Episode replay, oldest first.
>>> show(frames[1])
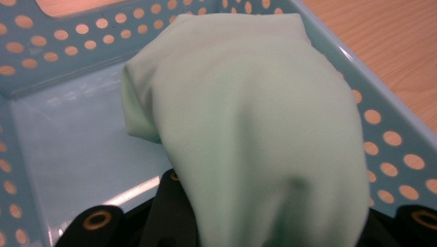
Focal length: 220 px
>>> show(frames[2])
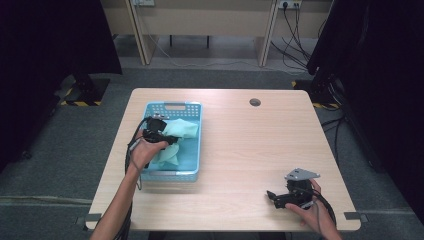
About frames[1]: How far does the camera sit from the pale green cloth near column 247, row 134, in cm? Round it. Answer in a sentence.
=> The estimated depth of the pale green cloth near column 247, row 134 from the camera is 6 cm.
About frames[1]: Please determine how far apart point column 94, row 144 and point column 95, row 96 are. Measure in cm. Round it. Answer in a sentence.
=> The 3D distance between point column 94, row 144 and point column 95, row 96 comes to 4 cm.
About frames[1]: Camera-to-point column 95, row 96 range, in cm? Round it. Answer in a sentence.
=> The image puts point column 95, row 96 at a depth of 19 cm.
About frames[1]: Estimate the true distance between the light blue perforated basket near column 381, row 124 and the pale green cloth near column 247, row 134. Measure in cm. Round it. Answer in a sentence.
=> Going straight from the light blue perforated basket near column 381, row 124 to the pale green cloth near column 247, row 134 covers 10 cm.
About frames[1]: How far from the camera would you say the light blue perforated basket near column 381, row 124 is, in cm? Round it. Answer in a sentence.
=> The depth of the light blue perforated basket near column 381, row 124 is 12 cm.
